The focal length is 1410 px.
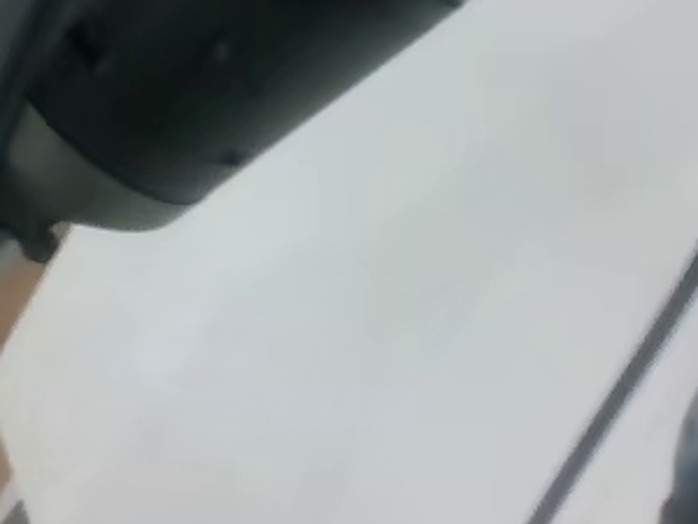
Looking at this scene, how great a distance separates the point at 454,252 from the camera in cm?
56.2

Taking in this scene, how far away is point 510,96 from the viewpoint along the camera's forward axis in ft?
1.868

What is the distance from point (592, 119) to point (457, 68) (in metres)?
0.084

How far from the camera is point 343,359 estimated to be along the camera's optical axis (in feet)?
1.935

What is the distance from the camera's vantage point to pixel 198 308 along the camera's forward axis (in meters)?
0.688

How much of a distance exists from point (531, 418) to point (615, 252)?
0.213ft

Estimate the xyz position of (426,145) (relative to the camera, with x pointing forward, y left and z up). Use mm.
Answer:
(597, -33, 49)

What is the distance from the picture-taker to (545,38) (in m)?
0.566

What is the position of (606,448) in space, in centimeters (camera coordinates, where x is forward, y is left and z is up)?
(47.6, -8.4, -6.1)

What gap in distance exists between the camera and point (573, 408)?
1.611ft

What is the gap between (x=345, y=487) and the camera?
56.1cm

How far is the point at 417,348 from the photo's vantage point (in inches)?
21.98

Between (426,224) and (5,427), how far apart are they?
34.3cm

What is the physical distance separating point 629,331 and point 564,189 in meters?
0.069

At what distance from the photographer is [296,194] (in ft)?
2.156

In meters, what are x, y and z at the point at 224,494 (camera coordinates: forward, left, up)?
(0.620, 0.054, -0.102)

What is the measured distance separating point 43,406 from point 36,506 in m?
0.060

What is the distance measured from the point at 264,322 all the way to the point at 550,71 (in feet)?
0.579
